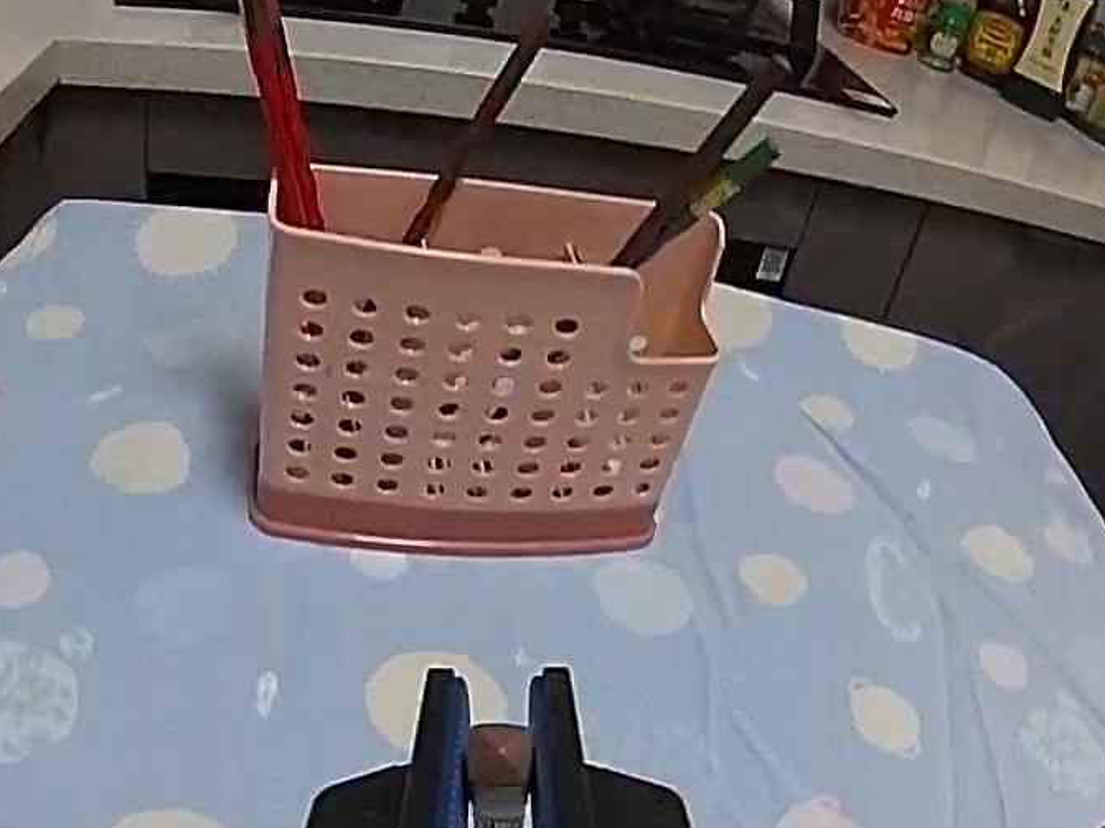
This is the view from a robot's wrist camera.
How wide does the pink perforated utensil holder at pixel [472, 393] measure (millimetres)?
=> 177 millimetres
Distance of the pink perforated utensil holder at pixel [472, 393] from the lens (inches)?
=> 15.4 inches
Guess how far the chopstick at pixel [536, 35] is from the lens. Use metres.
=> 0.387 metres
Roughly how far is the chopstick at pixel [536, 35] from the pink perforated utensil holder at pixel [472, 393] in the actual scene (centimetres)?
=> 14.7 centimetres
